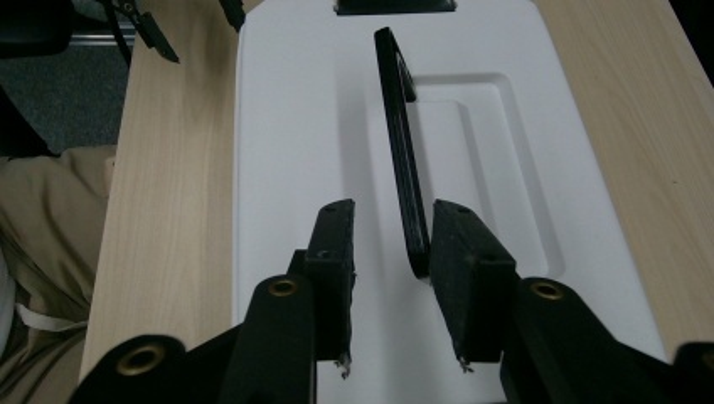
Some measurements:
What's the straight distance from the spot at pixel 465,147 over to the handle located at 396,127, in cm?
I get 4.3 cm.
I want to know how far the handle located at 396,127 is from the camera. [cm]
16.4 cm from the camera.
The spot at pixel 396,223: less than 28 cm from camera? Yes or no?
Yes
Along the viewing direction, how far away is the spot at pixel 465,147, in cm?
Somewhere near 18.4 cm.
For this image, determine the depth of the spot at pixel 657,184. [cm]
Roughly 34.3 cm from the viewpoint.
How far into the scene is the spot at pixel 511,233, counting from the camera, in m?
Around 0.171 m.
